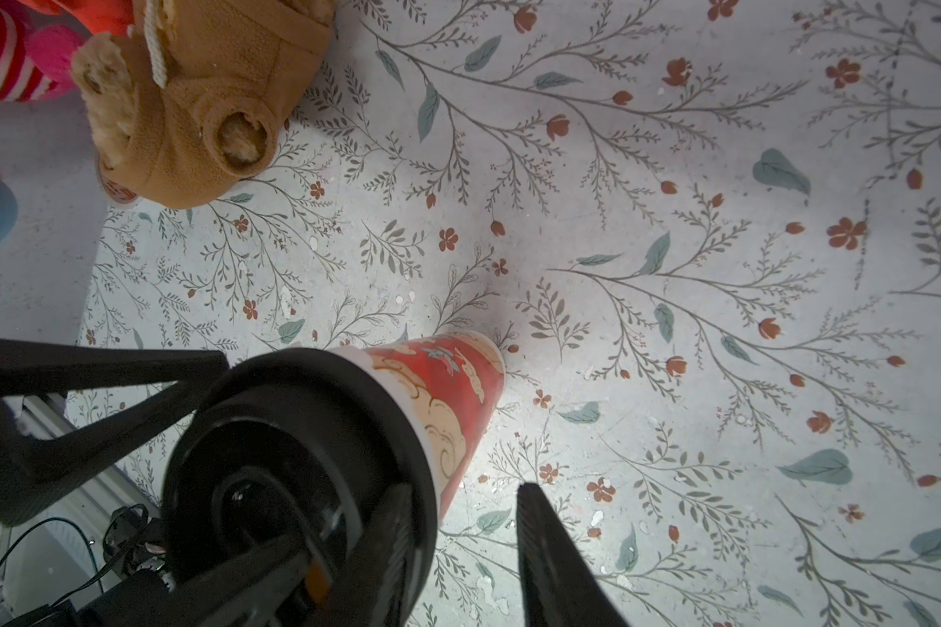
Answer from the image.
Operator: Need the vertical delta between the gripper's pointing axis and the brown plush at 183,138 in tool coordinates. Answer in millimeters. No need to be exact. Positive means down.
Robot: -71
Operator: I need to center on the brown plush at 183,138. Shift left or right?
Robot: left
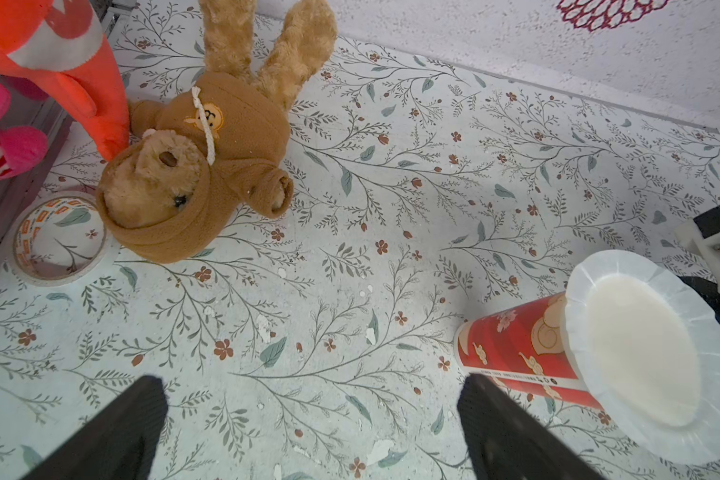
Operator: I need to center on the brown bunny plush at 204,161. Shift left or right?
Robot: left
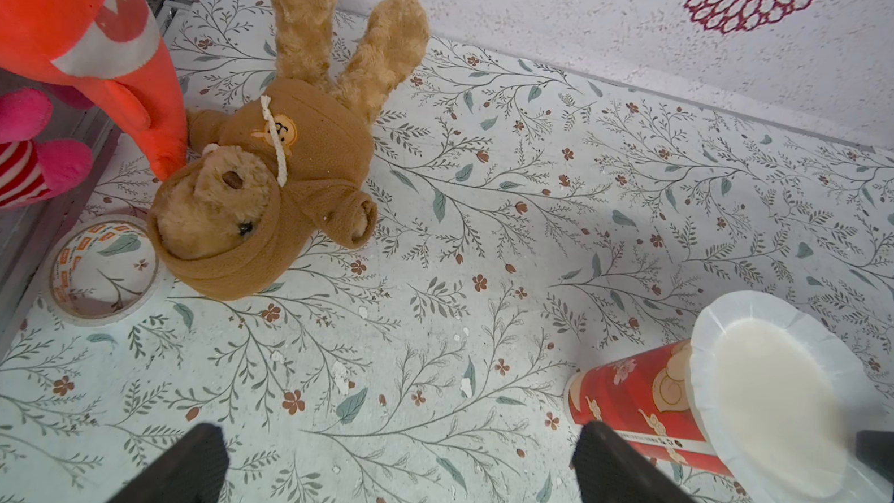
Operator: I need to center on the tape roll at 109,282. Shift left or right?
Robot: left
